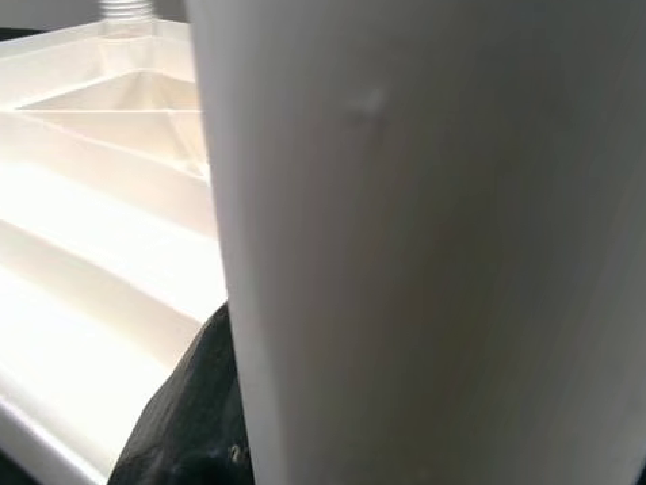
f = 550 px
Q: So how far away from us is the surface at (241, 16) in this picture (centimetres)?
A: From the viewpoint of this photo, the surface at (241, 16) is 5.5 centimetres away.
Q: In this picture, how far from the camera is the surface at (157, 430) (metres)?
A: Along the camera's viewing axis, the surface at (157, 430) is 0.063 metres out.
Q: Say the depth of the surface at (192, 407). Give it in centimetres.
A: The distance from the camera to the surface at (192, 407) is 6.4 centimetres.
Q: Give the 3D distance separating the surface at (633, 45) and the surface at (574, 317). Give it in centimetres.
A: As the crow flies, the surface at (633, 45) to the surface at (574, 317) is 2.6 centimetres.
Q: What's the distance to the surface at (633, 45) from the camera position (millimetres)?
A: In this image, the depth of the surface at (633, 45) is roughly 44 millimetres.
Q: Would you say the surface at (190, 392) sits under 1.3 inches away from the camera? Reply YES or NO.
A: NO
